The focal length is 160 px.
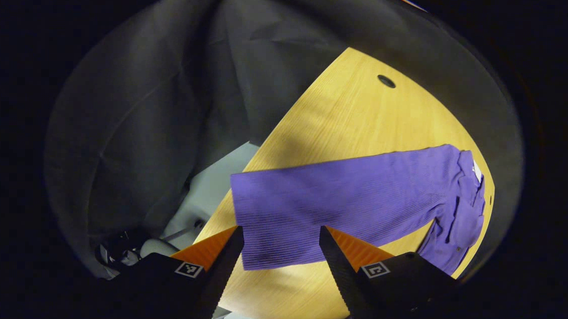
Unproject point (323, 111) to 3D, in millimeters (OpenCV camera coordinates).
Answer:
(66, -92, 253)

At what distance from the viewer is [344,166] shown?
0.685 ft

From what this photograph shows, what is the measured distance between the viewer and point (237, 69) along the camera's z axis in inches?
19.29

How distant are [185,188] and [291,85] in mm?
696

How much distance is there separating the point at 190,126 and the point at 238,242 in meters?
0.470

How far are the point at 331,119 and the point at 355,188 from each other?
5.11 inches

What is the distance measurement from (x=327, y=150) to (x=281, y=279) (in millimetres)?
209

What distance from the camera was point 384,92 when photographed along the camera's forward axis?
300 millimetres

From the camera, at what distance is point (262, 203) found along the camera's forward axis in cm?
17.8

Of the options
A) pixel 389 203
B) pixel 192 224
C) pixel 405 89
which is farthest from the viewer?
pixel 192 224

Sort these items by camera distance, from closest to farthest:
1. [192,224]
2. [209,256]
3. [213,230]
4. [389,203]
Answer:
[209,256] < [213,230] < [389,203] < [192,224]

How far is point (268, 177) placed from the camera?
191 millimetres

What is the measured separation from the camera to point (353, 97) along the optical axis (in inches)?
10.87

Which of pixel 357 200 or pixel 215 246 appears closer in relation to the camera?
pixel 215 246

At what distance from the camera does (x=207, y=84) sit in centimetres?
42.8

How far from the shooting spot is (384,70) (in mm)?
348

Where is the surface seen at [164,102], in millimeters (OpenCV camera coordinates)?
(-281, -156, 279)

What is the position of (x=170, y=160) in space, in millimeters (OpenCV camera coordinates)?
(-373, 0, 433)

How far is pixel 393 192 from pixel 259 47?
600 mm

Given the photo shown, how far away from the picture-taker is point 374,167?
212 mm

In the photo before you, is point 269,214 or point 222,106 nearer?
point 269,214

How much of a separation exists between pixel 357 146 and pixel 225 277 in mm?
249

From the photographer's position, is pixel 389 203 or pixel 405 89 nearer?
pixel 389 203
